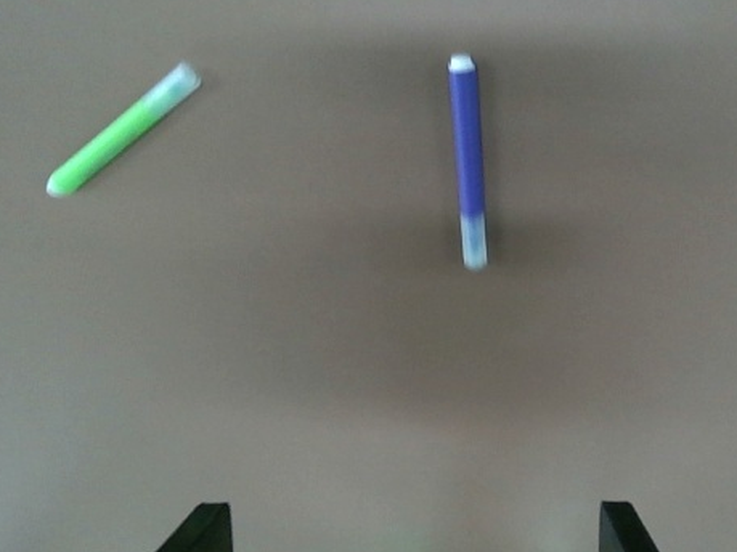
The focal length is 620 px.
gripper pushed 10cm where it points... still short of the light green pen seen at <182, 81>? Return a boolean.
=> true
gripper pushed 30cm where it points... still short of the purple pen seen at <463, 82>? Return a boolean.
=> false
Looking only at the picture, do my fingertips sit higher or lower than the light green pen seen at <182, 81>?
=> The fingertips are lower in the picture.
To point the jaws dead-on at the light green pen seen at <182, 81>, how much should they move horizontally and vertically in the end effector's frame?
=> It's 0.155m to the left and 0.164m up in the gripper's frame.
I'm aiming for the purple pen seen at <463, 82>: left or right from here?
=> Should be right.
